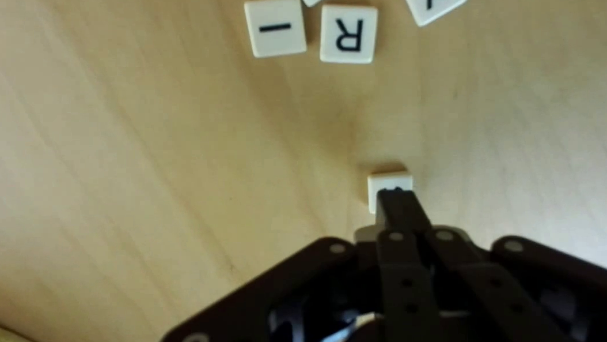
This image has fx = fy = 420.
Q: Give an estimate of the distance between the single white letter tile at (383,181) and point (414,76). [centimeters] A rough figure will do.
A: 5cm
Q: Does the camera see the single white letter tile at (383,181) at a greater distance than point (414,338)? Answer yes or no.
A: yes
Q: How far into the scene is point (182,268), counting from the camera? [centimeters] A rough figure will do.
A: 20cm
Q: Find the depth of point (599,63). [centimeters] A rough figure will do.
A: 15cm
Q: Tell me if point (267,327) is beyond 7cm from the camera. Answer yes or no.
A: yes
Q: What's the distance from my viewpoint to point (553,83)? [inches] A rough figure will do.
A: 6in
